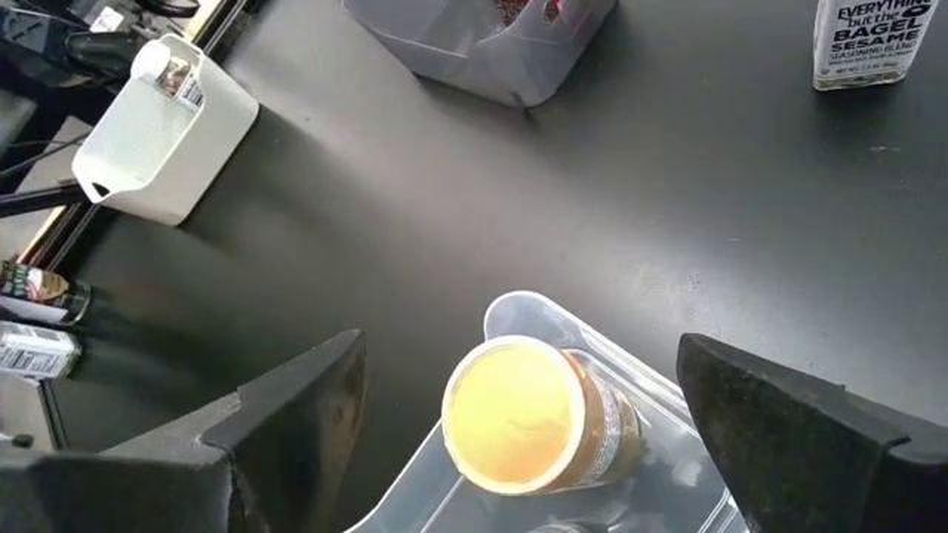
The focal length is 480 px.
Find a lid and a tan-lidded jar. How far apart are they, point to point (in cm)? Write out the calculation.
Lid: pixel (153, 58), depth ≈ 49.5 cm
Tan-lidded jar: pixel (538, 421), depth ≈ 16.6 cm
Difference across the image ≈ 45.2 cm
Depth difference = 49.5 - 16.6 = 32.9 cm
Straight-line distance = sqrt(difference across the image^2 + depth difference^2) = sqrt(45.2^2 + 32.9^2) = 55.9 cm
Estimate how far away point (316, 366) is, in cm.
8.6
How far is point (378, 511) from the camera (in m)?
0.25
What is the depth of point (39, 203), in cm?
61.6
